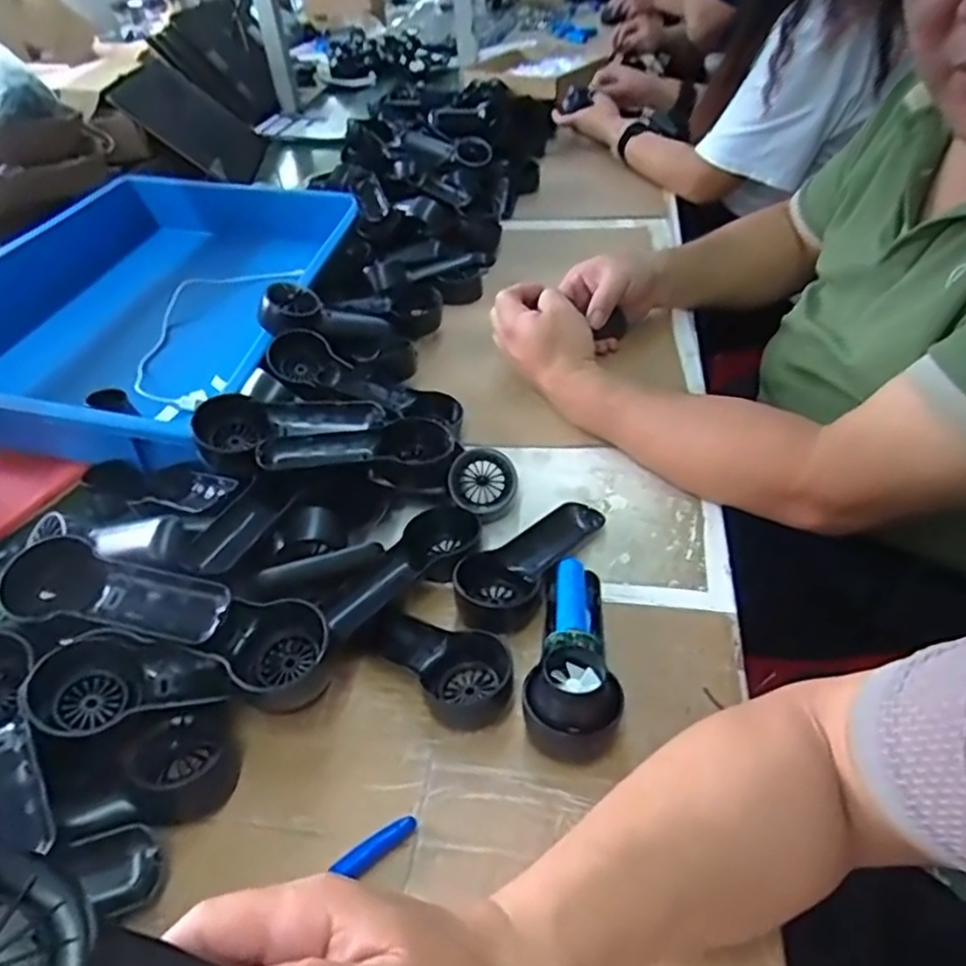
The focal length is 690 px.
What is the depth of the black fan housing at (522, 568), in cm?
53.5
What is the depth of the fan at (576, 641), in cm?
45.9
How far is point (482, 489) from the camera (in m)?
0.56
